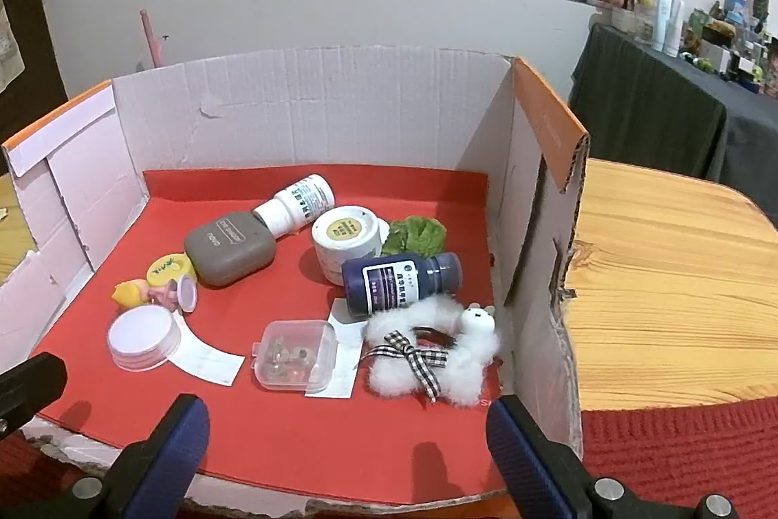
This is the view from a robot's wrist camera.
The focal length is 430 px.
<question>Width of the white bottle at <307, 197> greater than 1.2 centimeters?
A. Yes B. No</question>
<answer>A.</answer>
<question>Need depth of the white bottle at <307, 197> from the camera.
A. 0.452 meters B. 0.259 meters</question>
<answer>B.</answer>
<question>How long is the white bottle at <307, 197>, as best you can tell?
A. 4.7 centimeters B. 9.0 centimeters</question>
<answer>A.</answer>
